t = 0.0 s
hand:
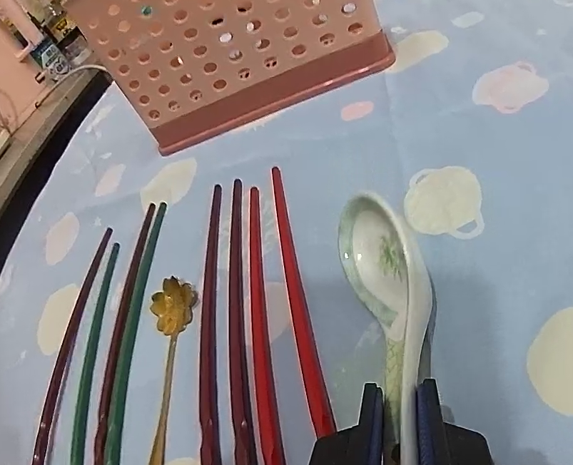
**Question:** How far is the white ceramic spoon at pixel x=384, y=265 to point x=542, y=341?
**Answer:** 2.4 inches

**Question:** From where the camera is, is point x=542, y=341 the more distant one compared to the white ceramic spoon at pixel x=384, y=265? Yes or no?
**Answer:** No

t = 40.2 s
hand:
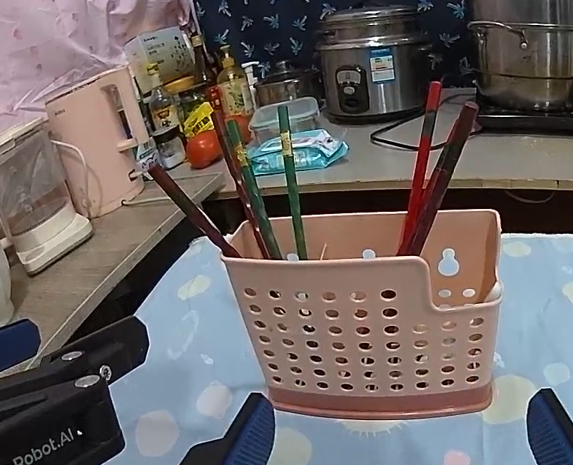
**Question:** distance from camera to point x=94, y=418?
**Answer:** 3.9 inches

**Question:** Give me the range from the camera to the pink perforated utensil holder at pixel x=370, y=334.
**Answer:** 11.1 inches

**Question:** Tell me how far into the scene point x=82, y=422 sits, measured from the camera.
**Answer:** 3.8 inches

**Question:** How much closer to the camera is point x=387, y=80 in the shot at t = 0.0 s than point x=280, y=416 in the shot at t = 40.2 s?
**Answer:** 3.4 inches

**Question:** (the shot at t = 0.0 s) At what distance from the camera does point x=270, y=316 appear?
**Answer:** 7.2 inches

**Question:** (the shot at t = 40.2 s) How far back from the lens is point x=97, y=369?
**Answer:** 5.0 inches

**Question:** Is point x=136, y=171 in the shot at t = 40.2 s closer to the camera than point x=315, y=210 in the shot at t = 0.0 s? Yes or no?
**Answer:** No

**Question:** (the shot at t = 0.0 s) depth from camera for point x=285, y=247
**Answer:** 7.8 inches

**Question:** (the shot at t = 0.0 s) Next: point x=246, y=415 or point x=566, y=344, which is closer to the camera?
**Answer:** Point x=566, y=344

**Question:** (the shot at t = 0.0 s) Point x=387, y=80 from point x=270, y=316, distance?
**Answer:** 6.3 inches

